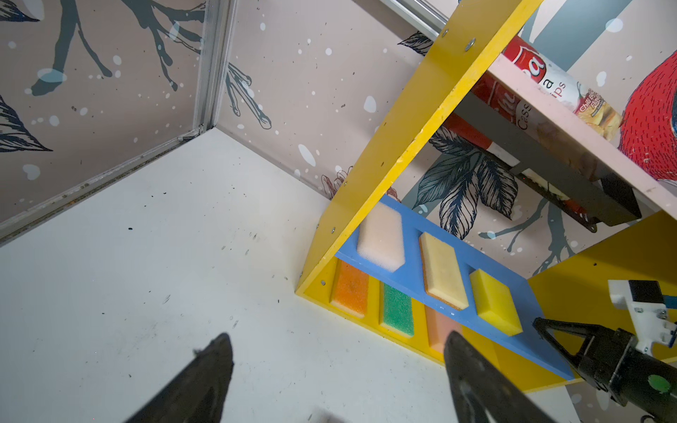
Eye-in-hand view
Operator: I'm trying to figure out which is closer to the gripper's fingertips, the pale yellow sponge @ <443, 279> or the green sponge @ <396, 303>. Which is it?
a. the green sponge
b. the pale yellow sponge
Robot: b.
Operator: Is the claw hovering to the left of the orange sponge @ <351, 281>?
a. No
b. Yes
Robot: b.
